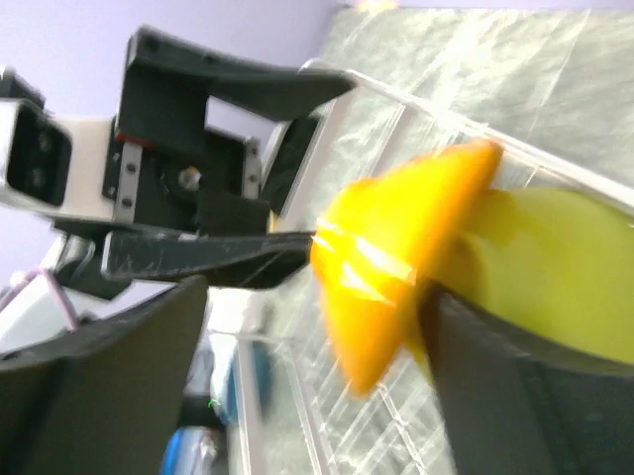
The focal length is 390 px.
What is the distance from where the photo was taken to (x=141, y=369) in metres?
0.097

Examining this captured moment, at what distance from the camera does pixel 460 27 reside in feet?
1.116

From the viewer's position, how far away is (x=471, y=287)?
0.129 m

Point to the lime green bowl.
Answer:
[555, 267]

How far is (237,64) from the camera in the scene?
0.220 metres

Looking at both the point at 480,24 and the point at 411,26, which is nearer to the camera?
the point at 480,24

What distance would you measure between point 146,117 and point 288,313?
0.384 meters

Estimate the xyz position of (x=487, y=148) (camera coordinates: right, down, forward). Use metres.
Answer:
(0.055, -0.029, 0.130)

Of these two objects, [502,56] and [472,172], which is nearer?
[472,172]

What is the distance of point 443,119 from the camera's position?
33.4cm

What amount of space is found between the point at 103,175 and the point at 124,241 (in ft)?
0.147

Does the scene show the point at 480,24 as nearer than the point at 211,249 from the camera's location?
No

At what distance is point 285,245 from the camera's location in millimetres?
201

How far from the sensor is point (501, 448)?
0.079 meters

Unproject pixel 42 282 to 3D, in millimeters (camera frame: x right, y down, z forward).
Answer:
(-247, 41, 336)

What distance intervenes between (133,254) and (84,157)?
0.206ft

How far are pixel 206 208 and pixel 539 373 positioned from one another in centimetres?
20.5

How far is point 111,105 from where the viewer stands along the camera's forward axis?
0.715 metres
